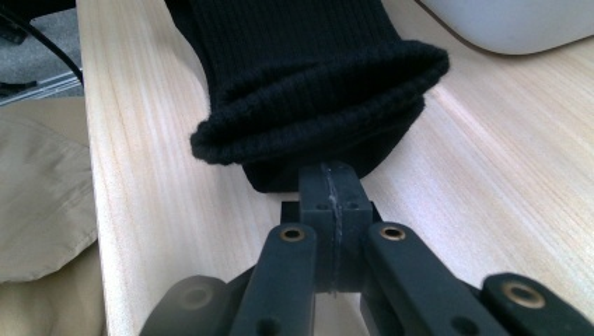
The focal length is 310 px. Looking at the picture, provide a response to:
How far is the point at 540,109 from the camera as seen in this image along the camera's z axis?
0.132 meters

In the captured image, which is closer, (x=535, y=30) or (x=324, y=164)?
(x=324, y=164)

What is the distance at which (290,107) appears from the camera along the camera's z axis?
0.272 ft

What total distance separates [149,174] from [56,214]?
0.135m

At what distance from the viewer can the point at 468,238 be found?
0.348 ft

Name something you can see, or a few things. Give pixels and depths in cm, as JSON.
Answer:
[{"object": "sock", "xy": [301, 72], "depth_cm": 8.3}]

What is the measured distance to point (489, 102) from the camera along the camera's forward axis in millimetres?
136

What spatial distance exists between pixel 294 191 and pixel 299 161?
1.5cm

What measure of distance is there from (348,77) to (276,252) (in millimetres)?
49

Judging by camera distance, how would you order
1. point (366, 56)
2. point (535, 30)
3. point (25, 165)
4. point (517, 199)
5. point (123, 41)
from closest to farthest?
point (366, 56) < point (517, 199) < point (535, 30) < point (123, 41) < point (25, 165)

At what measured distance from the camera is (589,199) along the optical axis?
0.363 ft

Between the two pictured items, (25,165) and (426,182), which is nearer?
(426,182)

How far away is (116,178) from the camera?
5.00 inches

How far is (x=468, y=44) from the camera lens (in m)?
0.156

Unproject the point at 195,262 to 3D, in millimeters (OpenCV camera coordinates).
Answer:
(-36, 34, 107)

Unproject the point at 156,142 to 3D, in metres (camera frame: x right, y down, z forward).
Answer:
(-0.063, -0.011, 0.136)

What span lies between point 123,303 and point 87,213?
14.7 centimetres

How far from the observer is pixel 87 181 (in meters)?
0.226
